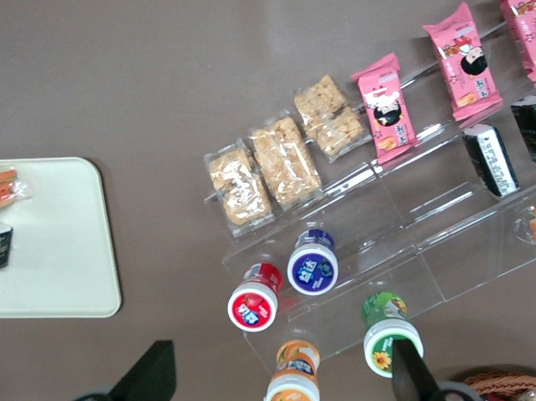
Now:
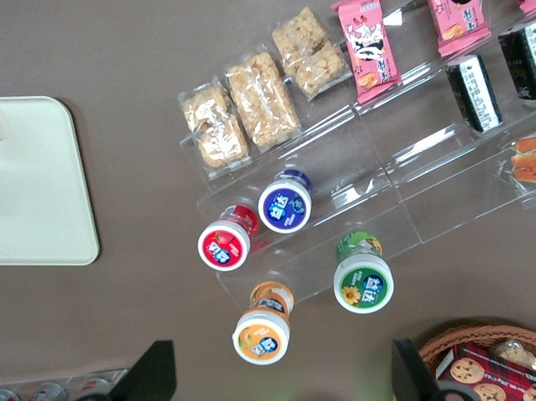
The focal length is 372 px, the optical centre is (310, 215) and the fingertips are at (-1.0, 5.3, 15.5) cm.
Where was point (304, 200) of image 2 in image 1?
[332, 264]
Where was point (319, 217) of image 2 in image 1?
[344, 278]
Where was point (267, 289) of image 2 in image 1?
[294, 349]
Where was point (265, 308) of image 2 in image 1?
[295, 371]
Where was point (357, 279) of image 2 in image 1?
[388, 345]
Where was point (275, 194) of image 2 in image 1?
[304, 259]
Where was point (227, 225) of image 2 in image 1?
[256, 287]
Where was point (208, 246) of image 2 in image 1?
[237, 308]
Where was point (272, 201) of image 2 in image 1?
[301, 265]
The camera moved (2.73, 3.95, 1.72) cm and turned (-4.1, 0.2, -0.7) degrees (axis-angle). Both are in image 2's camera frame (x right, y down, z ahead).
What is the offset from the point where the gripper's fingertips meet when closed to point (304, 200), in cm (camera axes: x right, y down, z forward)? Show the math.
In image 1: (332, 264)
Lens distortion: small
With the camera's turn undone = (332, 264) rotated by (4.1, -0.2, 0.7) degrees = (330, 237)
Shift in y = 237 - 200 = 37 px
Pixels from centre = 237 - 215 = 22 px
Depth = (focal length * move down - pixels from centre * move ahead) / shift = (372 * 3.95 - 22 * 1.72) / 37 = (1469.4 - 37.84) / 37 = 1431.56 / 37 = 38.7 cm
Right of the camera = (x - centre x) * depth / focal length = (304 - 310) * 38.7 / 372 = -0.6 cm
Down from the camera = (y - centre y) * depth / focal length = (200 - 215) * 38.7 / 372 = -1.6 cm
Offset = (right, down, depth) - fingertips = (-0.6, -1.6, 38.7) - (-1.0, 5.3, 15.5) = (0.4, -6.9, 23.2) cm
Between the fingers? no
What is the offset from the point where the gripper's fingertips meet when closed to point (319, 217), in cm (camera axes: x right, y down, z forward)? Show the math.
In image 1: (344, 278)
Lens distortion: small
With the camera's turn undone = (344, 278) rotated by (4.1, -0.2, 0.7) degrees = (342, 251)
Shift in y = 251 - 217 = 34 px
Pixels from centre = 251 - 215 = 36 px
Depth = (focal length * move down - pixels from centre * move ahead) / shift = (372 * 3.95 - 36 * 1.72) / 34 = (1469.4 - 61.92) / 34 = 1407.48 / 34 = 41.4 cm
Right of the camera = (x - centre x) * depth / focal length = (319 - 310) * 41.4 / 372 = 1.0 cm
Down from the camera = (y - centre y) * depth / focal length = (217 - 215) * 41.4 / 372 = 0.2 cm
Offset = (right, down, depth) - fingertips = (1.0, 0.2, 41.4) - (-1.0, 5.3, 15.5) = (2.0, -5.1, 25.9) cm
Between the fingers? no
